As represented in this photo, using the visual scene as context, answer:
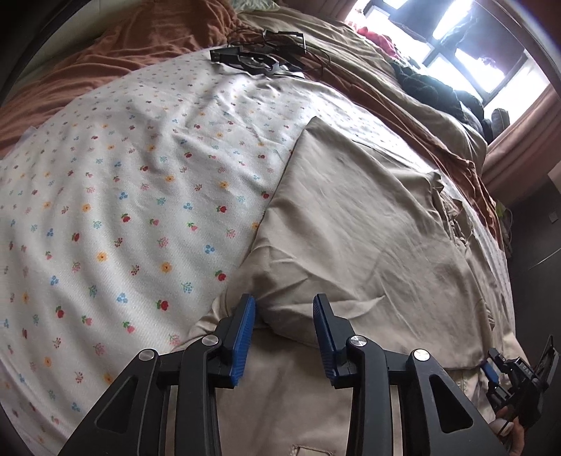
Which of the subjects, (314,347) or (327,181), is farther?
(327,181)

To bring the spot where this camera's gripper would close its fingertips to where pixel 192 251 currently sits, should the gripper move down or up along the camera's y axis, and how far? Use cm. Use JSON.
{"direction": "up", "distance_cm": 2.9}

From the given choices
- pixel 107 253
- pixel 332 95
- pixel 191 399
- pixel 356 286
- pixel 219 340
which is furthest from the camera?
pixel 332 95

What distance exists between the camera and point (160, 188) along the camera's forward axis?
0.15m

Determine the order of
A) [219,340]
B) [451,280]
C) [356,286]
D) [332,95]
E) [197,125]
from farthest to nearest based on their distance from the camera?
[332,95] > [451,280] > [197,125] > [356,286] > [219,340]

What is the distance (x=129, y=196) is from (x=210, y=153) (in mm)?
88

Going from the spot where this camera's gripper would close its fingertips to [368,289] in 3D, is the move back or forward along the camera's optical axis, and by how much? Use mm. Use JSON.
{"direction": "forward", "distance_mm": 40}

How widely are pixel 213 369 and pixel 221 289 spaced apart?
74mm

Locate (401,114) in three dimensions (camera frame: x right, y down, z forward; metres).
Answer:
(0.363, -0.388, 0.485)

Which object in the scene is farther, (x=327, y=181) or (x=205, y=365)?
(x=327, y=181)

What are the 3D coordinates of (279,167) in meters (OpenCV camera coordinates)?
(-0.002, -0.079, 0.213)

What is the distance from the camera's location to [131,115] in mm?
165

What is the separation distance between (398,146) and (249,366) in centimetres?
50.7

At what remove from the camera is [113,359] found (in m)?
0.08

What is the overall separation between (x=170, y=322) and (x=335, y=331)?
3.69 inches

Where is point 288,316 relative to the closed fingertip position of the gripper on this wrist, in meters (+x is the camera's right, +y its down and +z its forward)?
(0.004, 0.008, -0.011)

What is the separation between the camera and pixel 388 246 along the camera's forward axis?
0.21m

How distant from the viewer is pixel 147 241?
12.6cm

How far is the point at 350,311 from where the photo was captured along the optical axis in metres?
0.14

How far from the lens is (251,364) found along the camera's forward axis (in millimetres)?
109

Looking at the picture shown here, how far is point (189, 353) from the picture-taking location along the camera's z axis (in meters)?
0.06

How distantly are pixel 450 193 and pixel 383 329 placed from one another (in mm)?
512

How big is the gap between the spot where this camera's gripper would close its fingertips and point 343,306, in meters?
0.04

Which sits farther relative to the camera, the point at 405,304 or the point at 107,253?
the point at 405,304

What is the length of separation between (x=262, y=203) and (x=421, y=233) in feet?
0.75

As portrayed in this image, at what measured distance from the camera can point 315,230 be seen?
0.17 m

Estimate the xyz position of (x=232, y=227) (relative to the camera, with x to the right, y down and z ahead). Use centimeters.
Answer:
(-3.7, -1.2, 15.9)
